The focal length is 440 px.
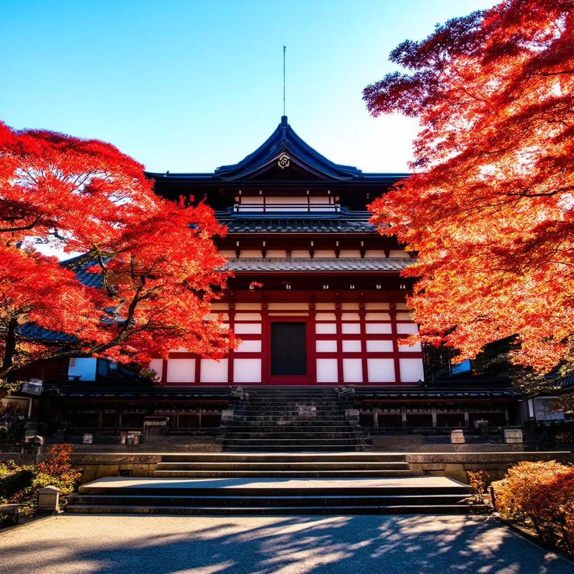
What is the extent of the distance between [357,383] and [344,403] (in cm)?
322

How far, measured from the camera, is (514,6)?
7.05m

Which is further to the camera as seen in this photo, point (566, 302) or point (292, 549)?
point (566, 302)

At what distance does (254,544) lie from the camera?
6.78 meters

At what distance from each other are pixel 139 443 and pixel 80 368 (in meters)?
5.83

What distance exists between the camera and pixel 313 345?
1997 centimetres

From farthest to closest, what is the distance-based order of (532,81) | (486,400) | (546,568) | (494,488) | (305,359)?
(305,359), (486,400), (494,488), (532,81), (546,568)

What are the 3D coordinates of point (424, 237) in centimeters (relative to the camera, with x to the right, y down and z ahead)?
(309, -112, 985)

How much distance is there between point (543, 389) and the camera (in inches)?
584

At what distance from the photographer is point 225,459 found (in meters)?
11.5

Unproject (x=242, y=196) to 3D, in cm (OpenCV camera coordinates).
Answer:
(-260, -530, 2556)

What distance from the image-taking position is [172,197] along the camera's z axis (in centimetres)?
2727

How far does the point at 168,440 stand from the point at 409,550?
389 inches

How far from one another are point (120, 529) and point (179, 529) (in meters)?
1.03

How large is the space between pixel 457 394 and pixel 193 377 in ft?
35.7

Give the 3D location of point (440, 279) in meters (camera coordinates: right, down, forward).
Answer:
(3.80, -0.18, 10.81)

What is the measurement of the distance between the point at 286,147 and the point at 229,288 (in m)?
10.1

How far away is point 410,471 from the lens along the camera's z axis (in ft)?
35.5

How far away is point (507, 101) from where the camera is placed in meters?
7.32

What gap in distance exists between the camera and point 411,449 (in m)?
13.8

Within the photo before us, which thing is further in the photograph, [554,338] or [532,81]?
[554,338]

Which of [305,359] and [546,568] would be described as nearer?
[546,568]

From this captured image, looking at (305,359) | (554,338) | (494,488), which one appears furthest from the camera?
(305,359)
